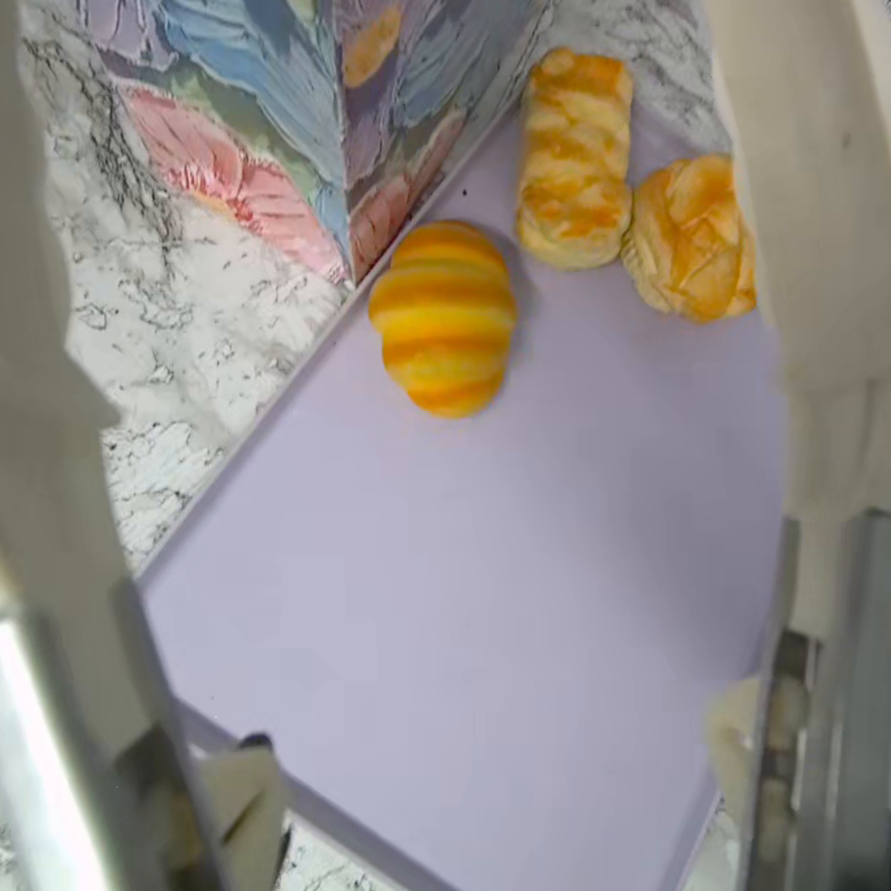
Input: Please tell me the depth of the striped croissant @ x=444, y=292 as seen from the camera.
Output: About 0.296 m from the camera.
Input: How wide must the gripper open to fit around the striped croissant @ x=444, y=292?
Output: Something like 0.063 m.
